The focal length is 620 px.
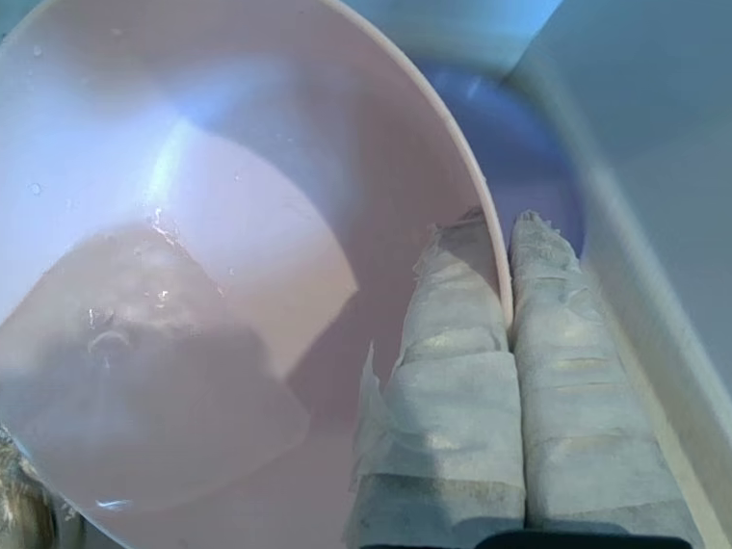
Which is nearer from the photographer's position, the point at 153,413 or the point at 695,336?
the point at 153,413

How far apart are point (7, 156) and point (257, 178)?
0.052 metres

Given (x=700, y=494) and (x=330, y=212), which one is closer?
(x=330, y=212)

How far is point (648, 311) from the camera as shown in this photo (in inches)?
17.84

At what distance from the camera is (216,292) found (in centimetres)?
16.6

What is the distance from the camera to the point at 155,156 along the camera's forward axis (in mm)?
157

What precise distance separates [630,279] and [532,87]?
0.658ft

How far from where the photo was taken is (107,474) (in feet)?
0.471

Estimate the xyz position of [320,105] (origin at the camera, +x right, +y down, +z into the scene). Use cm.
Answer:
(-1.0, -3.8, 14.1)

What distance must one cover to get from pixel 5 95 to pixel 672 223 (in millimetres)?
433

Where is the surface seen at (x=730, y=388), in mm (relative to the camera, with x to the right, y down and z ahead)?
(259, 82, 412)

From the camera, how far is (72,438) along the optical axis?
0.473ft

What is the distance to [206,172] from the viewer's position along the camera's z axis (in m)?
0.160

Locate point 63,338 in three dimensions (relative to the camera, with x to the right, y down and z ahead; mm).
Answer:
(-69, 15, 149)

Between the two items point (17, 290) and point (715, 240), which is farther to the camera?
point (715, 240)

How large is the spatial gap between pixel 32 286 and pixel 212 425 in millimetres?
51

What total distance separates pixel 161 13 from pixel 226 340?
0.258 ft

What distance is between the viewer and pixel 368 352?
15.8cm

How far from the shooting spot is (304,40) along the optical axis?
127mm

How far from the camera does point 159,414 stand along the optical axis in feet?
0.504

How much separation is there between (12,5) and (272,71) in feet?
0.859
